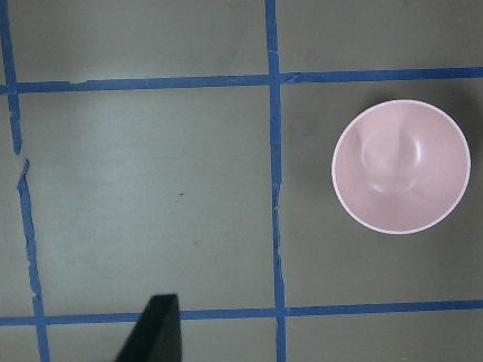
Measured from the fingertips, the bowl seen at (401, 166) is 34.6 cm away.
